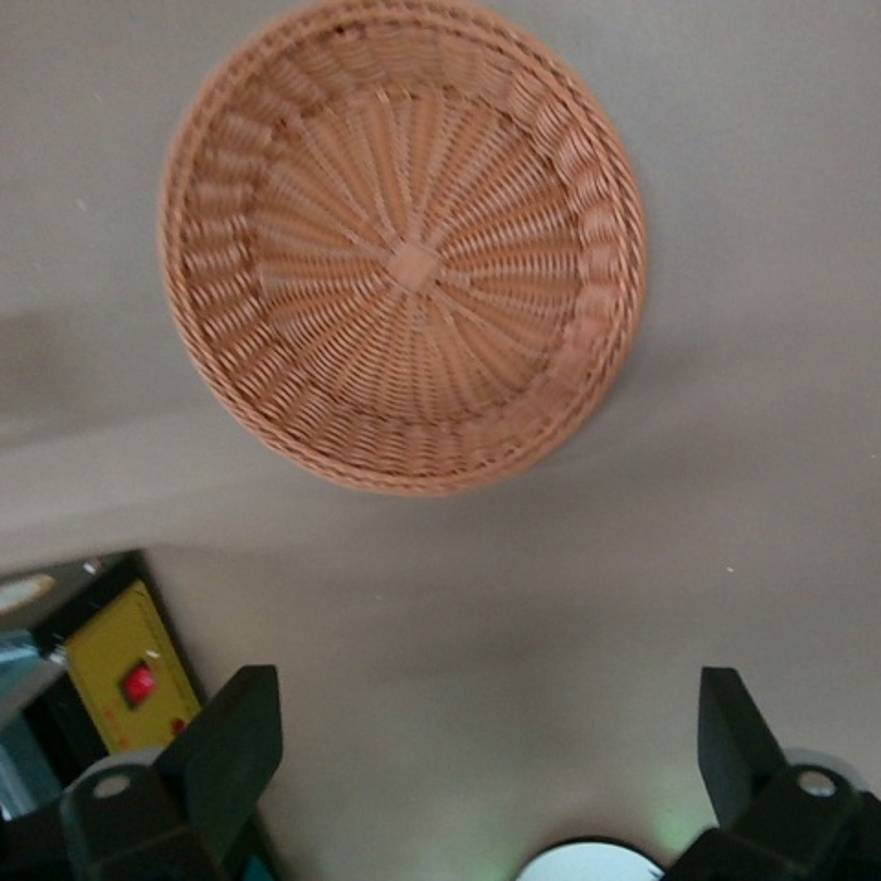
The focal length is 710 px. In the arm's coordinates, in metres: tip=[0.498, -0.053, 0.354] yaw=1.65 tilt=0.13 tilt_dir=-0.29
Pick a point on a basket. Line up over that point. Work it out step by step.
Basket: at (402, 245)
Spot straight below the gripper: (550, 389)
Gap right in the picture ≈ -0.096 m
Gap up in the picture ≈ 0.093 m
Picture right, in the arm's axes = (cos(yaw), sin(yaw)) = (cos(1.65), sin(1.65)) = (-0.079, 0.997)
Picture up, in the arm's axes = (-sin(yaw), cos(yaw)) = (-0.997, -0.079)
Move = gap right * picture right + gap up * picture up = -0.096 * (-0.079, 0.997) + 0.093 * (-0.997, -0.079) = (-0.085, -0.103) m
Goal = tip + move = (0.498, -0.053) + (-0.085, -0.103) = (0.413, -0.156) m
Distance to move = sqrt((-0.085)^2 + (-0.103)^2) = 0.134 m
Lined up to begin with (within 0.02 m)? 0.134 >= 0.02, so no
